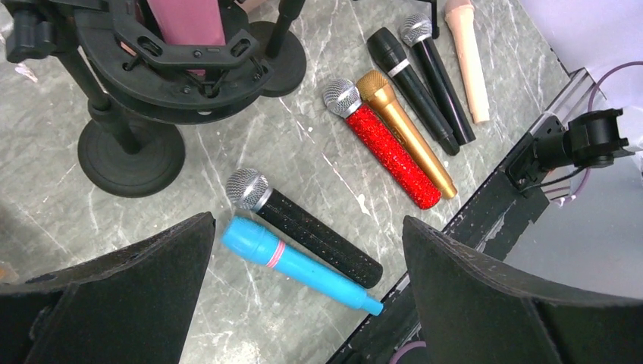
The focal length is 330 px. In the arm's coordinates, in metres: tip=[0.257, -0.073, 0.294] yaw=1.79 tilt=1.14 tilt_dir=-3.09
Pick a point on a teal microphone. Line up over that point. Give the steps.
Teal microphone: pixel (249, 239)
Where the gripper would land: (243, 242)
Error right in the picture ≈ 0.005 m
Error up in the picture ≈ 0.004 m
Picture right, in the arm's axes = (cos(yaw), sin(yaw)) = (cos(1.79), sin(1.79)) = (-0.217, 0.976)
Picture up, in the arm's axes = (-sin(yaw), cos(yaw)) = (-0.976, -0.217)
Move = error right × picture right + error up × picture up = 0.005 × (-0.217, 0.976) + 0.004 × (-0.976, -0.217) = (-0.005, 0.004) m
Target = tip + move = (0.257, -0.073) + (-0.005, 0.004) = (0.252, -0.069) m
Length of the move = √((-0.005)² + 0.004²) = 0.006 m
Lined up to begin with (within 0.02 m)? 0.006 < 0.02, so yes
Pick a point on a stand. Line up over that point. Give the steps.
Stand: pixel (282, 49)
Where the gripper would land: (243, 242)
Error right in the picture ≈ 0.039 m
Error up in the picture ≈ 0.272 m
Picture right, in the arm's axes = (cos(yaw), sin(yaw)) = (cos(1.79), sin(1.79)) = (-0.217, 0.976)
Picture up, in the arm's axes = (-sin(yaw), cos(yaw)) = (-0.976, -0.217)
Move = error right × picture right + error up × picture up = 0.039 × (-0.217, 0.976) + 0.272 × (-0.976, -0.217) = (-0.274, -0.021) m
Target = tip + move = (0.257, -0.073) + (-0.274, -0.021) = (-0.017, -0.094) m
Length of the move = √((-0.274)² + (-0.021)²) = 0.275 m
Lined up to begin with (within 0.02 m)? 0.275 ≥ 0.02, so no
